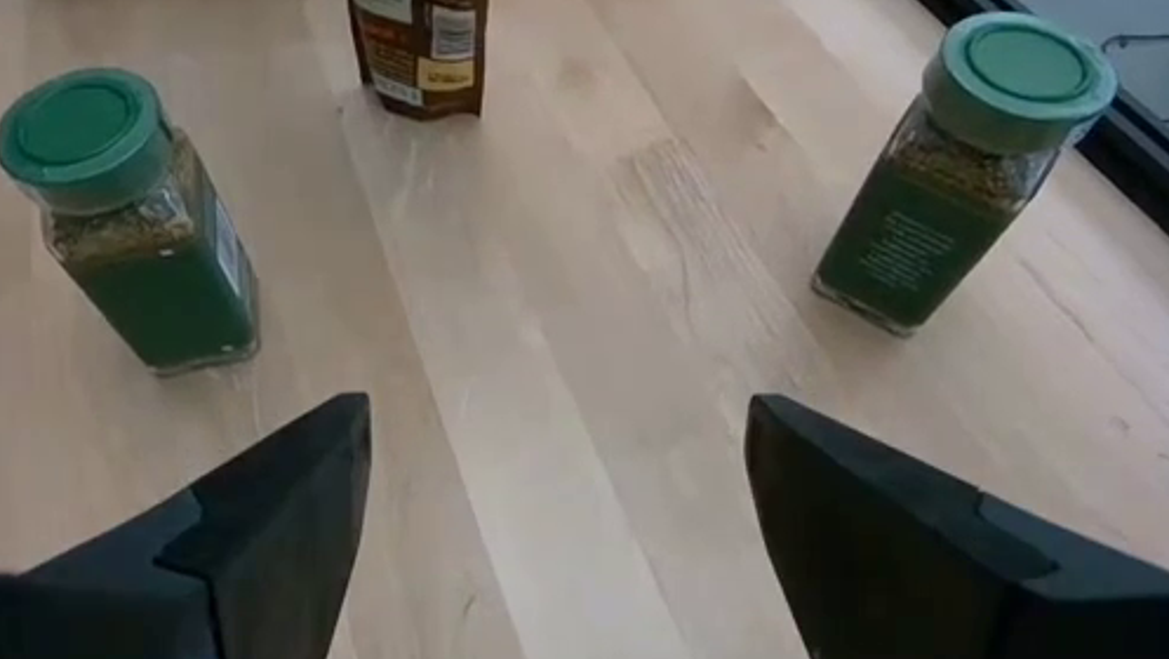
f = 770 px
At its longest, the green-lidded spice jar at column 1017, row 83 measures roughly 11.0 centimetres.
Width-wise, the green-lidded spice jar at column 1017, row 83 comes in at 4.1 centimetres.
